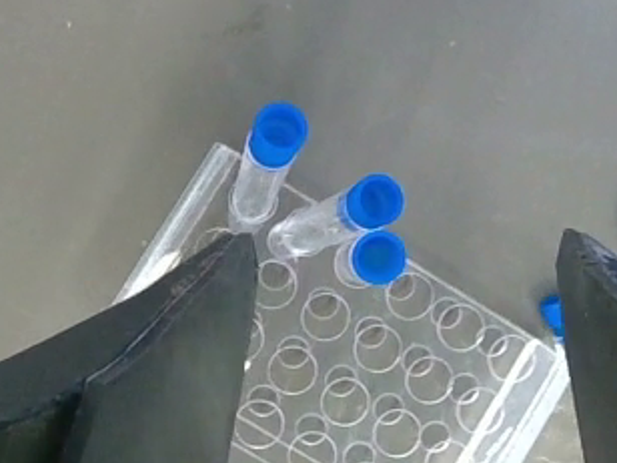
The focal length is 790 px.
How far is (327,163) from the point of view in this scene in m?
0.27

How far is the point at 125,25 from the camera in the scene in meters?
0.27

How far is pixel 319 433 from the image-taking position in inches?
10.94

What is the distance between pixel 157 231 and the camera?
0.903 ft

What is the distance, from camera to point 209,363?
12.3 cm

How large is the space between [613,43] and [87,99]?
0.615 feet

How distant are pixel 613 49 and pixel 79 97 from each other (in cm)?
19.0

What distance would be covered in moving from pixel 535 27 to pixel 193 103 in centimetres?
12.5

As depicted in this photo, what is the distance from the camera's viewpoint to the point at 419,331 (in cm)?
27.5

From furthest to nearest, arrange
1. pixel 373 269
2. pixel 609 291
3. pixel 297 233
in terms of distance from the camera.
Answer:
pixel 297 233 > pixel 373 269 > pixel 609 291

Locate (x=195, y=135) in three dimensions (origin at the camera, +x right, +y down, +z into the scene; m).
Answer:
(-0.038, -0.033, 0.273)

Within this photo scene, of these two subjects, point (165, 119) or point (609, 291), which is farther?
point (165, 119)

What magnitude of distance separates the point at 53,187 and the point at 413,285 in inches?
5.00

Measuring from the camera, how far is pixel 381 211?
191mm

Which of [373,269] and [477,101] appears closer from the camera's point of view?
[373,269]

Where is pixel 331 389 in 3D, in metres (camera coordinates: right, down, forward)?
(0.009, 0.054, 0.276)

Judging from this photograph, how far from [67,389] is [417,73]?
0.21m

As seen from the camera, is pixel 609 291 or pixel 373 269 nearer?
pixel 609 291

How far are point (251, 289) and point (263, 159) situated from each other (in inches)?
1.84

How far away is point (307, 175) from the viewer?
273 mm

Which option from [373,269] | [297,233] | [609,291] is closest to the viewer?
[609,291]

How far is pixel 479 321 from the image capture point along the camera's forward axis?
10.83 inches

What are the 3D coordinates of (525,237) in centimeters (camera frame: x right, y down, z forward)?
(7.8, 0.2, 27.5)
